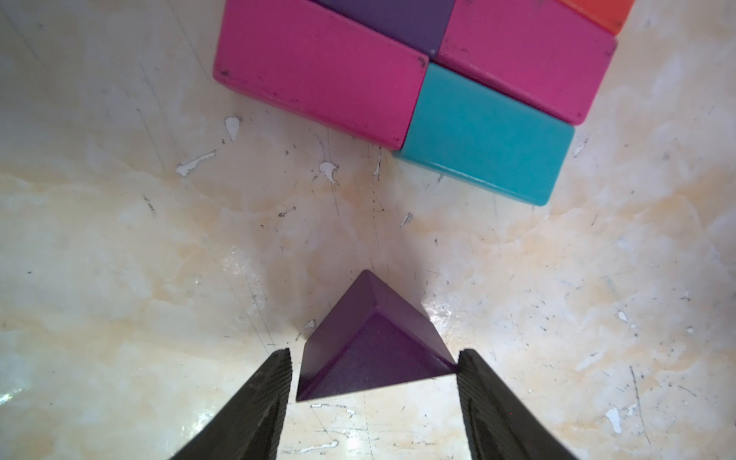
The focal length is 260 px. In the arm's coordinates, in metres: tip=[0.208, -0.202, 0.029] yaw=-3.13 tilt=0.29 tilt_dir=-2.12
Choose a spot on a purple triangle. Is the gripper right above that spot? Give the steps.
Purple triangle: pixel (370, 345)
Going straight down, the gripper lands at: (371, 366)
Offset right in the picture ≈ -0.001 m
Offset up in the picture ≈ 0.014 m
Picture right, in the arm's axes = (cos(yaw), sin(yaw)) = (cos(-3.13), sin(-3.13)) = (-1.000, -0.012)
Picture up, in the arm's axes = (-sin(yaw), cos(yaw)) = (0.012, -1.000)
Move = offset right · picture right + offset up · picture up = -0.001 · (-1.000, -0.012) + 0.014 · (0.012, -1.000) = (0.001, -0.014) m
Goal = tip + move = (0.208, -0.202) + (0.001, -0.014) = (0.209, -0.216) m
Distance to move = √(0.001² + (-0.014)²) = 0.014 m
Lined up (within 0.02 m)? 0.014 < 0.02, so yes
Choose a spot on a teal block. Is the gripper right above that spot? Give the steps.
Teal block: pixel (485, 147)
Going straight down, the gripper lands at: (371, 366)
Offset right in the picture ≈ 0.042 m
Offset up in the picture ≈ 0.074 m
Picture right, in the arm's axes = (cos(yaw), sin(yaw)) = (cos(-3.13), sin(-3.13)) = (-1.000, -0.012)
Picture up, in the arm's axes = (-sin(yaw), cos(yaw)) = (0.012, -1.000)
Move = offset right · picture right + offset up · picture up = 0.042 · (-1.000, -0.012) + 0.074 · (0.012, -1.000) = (-0.041, -0.075) m
Goal = tip + move = (0.208, -0.202) + (-0.041, -0.075) = (0.167, -0.277) m
Distance to move = √((-0.041)² + (-0.075)²) = 0.085 m
Lined up (within 0.02 m)? 0.085 ≥ 0.02, so no
